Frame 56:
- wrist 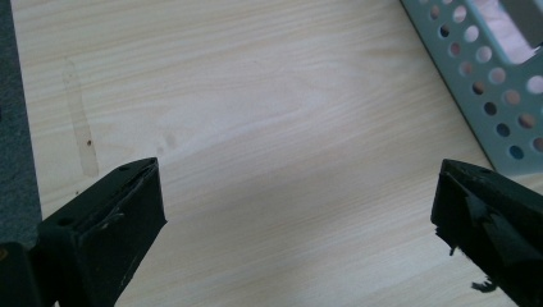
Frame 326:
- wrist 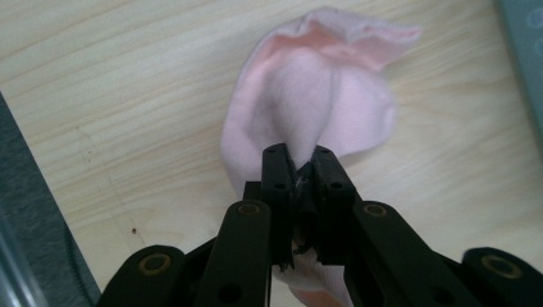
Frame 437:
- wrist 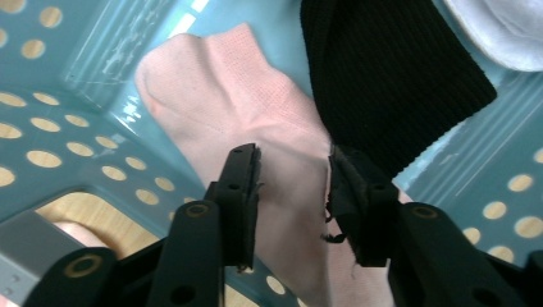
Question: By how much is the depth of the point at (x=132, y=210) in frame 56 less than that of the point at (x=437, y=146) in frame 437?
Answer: 6.1 cm

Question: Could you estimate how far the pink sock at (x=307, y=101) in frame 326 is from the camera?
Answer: 11.2 cm

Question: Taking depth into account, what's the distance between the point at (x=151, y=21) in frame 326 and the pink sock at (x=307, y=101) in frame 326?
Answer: 10.7 cm

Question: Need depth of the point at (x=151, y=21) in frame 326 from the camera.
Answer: 15.5 cm

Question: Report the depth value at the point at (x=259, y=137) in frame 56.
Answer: 18.5 cm

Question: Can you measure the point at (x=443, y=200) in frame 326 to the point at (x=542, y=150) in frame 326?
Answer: 6.8 cm

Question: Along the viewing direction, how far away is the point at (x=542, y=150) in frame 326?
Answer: 17.1 cm

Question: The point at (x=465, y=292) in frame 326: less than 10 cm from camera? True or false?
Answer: true

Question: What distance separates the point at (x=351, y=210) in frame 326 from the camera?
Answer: 7.5 cm

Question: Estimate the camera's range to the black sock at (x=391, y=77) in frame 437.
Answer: 12.2 cm

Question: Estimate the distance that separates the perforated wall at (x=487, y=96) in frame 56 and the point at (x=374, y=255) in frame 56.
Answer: 12.1 cm

